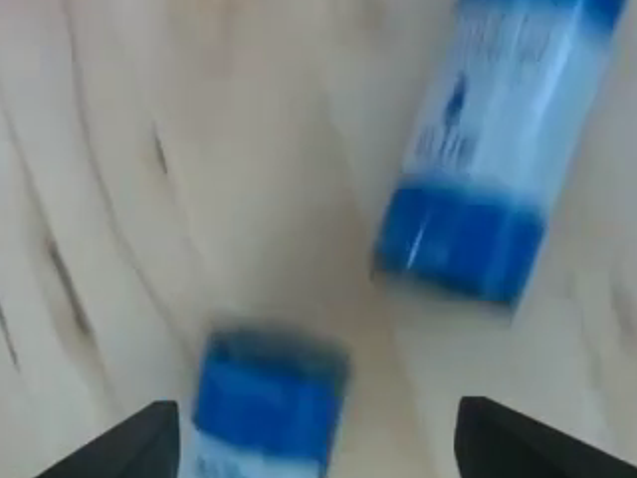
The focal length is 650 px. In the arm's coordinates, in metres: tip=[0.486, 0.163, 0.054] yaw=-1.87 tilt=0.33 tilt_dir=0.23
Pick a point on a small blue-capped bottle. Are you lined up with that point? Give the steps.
Small blue-capped bottle: at (225, 469)
Spot straight below the gripper: (341, 384)
Error right in the image ~ -0.024 m
Error up in the image ~ -0.017 m
Image right, in the arm's axes = (cos(yaw), sin(yaw)) = (cos(-1.87), sin(-1.87)) = (-0.295, -0.956)
Image up, in the arm's axes = (-sin(yaw), cos(yaw)) = (0.956, -0.295)
Move = error right * image right + error up * image up = -0.024 * (-0.295, -0.956) + (-0.017) * (0.956, -0.295) = (-0.009, 0.028) m
Target = tip + move = (0.486, 0.163) + (-0.009, 0.028) = (0.477, 0.191) m
Length of the move = sqrt((-0.009)**2 + 0.028**2) = 0.029 m
Lined up (within 0.02 m)? 0.029 >= 0.02, so no
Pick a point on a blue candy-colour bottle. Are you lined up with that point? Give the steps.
Blue candy-colour bottle: at (512, 90)
Spot straight below the gripper: (341, 384)
Error right in the image ~ 0.035 m
Error up in the image ~ 0.062 m
Image right, in the arm's axes = (cos(yaw), sin(yaw)) = (cos(-1.87), sin(-1.87)) = (-0.295, -0.956)
Image up, in the arm's axes = (-sin(yaw), cos(yaw)) = (0.956, -0.295)
Move = error right * image right + error up * image up = 0.035 * (-0.295, -0.956) + 0.062 * (0.956, -0.295) = (0.049, -0.052) m
Target = tip + move = (0.486, 0.163) + (0.049, -0.052) = (0.535, 0.111) m
Length of the move = sqrt(0.049**2 + (-0.052)**2) = 0.071 m
Lined up (within 0.02 m)? 0.071 >= 0.02, so no
